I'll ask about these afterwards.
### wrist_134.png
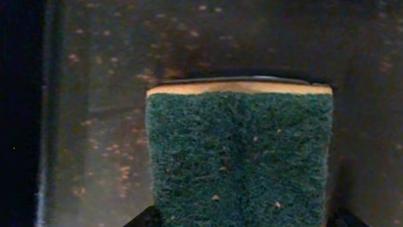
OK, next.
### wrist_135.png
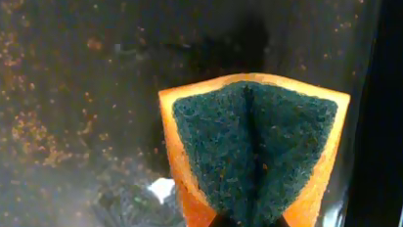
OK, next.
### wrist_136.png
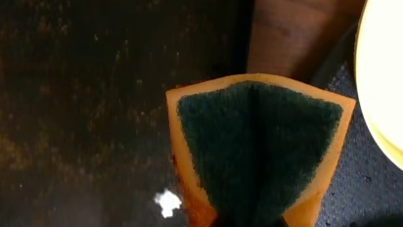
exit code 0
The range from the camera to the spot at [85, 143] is 22 centimeters.
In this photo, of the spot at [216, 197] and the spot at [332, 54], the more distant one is the spot at [332, 54].
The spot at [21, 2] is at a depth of 21 centimeters.
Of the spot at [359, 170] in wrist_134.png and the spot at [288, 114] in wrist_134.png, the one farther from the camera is the spot at [359, 170] in wrist_134.png.
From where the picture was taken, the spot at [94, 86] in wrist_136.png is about 22 centimeters away.
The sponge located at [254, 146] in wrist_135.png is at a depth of 9 centimeters.
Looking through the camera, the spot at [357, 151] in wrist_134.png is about 11 centimeters away.
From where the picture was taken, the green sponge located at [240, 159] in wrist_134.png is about 8 centimeters away.
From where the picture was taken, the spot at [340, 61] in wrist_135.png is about 14 centimeters away.
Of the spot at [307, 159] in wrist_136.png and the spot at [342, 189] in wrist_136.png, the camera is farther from the spot at [342, 189] in wrist_136.png.
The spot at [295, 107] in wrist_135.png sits 9 centimeters from the camera.
